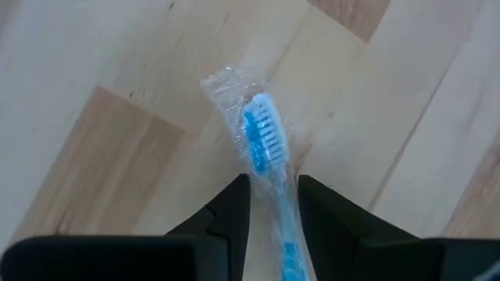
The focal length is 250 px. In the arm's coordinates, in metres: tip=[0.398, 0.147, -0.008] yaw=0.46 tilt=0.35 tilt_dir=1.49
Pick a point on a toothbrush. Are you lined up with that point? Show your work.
Toothbrush: at (262, 127)
Going straight down, the gripper lands at: (274, 184)
Gap right in the image ≈ -0.006 m
Gap up in the image ≈ 0.024 m
Image right, in the arm's axes = (cos(yaw), sin(yaw)) = (cos(0.46), sin(0.46)) = (0.896, 0.444)
Image up, in the arm's axes = (-sin(yaw), cos(yaw)) = (-0.444, 0.896)
Move = gap right · image right + gap up · image up = -0.006 · (0.896, 0.444) + 0.024 · (-0.444, 0.896) = (-0.016, 0.019) m
Goal = tip + move = (0.398, 0.147) + (-0.016, 0.019) = (0.382, 0.166) m
Distance to move = √((-0.016)² + 0.019²) = 0.025 m
Lined up (within 0.02 m)? 0.025 ≥ 0.02, so no
